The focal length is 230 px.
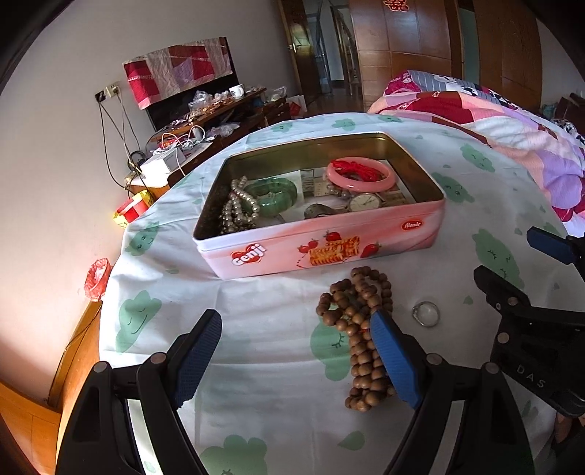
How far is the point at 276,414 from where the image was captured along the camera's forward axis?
10.3 centimetres

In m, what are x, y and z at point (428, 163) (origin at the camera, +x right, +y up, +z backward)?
(0.178, 0.117, -0.245)

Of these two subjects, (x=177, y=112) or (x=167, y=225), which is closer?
(x=167, y=225)

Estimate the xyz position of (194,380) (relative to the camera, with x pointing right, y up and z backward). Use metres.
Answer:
(-0.041, -0.052, -0.074)

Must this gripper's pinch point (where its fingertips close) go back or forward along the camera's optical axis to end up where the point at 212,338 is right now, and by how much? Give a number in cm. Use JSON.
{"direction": "back", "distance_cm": 3.3}

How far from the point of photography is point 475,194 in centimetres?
19.0

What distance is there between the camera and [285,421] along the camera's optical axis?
0.326ft

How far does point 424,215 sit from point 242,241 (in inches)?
5.14

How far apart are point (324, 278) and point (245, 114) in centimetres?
171.4

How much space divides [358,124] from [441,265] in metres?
0.32

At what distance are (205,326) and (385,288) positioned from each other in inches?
4.32

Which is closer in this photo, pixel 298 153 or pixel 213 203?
pixel 213 203

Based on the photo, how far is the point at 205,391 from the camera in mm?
114

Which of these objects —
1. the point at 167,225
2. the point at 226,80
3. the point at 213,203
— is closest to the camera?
the point at 213,203

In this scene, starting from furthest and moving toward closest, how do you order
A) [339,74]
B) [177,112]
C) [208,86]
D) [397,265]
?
1. [339,74]
2. [208,86]
3. [177,112]
4. [397,265]

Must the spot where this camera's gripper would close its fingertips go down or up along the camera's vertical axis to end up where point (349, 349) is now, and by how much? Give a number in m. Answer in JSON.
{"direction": "down", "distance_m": 0.026}

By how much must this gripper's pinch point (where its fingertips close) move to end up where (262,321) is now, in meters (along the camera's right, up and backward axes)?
(-0.022, -0.014, -0.021)

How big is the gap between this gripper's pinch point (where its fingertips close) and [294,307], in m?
0.03

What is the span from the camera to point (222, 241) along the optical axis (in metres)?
0.15

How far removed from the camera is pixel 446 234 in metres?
0.17

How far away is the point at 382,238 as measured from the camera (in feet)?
0.51

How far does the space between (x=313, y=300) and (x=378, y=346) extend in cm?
6.7

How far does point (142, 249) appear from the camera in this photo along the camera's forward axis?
0.21 metres

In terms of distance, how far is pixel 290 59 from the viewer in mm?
2162

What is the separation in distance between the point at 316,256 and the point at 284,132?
0.30 metres

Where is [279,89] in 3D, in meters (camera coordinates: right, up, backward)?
(-0.130, 1.340, -1.506)
